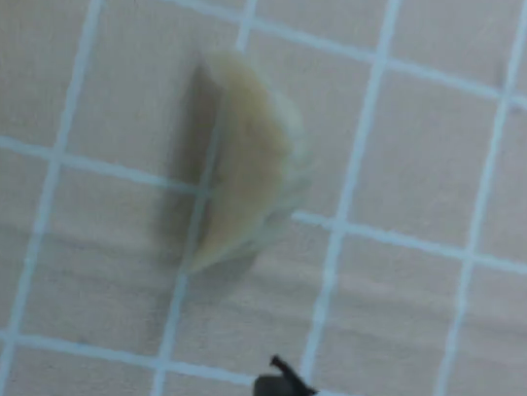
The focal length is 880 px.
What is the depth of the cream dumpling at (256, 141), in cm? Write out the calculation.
Physical size ≈ 5.0 cm
Edges: (247, 254), (262, 75)
Apparent size = √((262 − 247)² + (254 − 75)²) = 180 px
Depth = focal length × physical size ÷ apparent size = 880 × 5.0 ÷ 180 = 24.4 cm
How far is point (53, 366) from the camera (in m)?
0.229
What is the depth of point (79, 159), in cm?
23.2
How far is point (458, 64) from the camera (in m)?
0.257
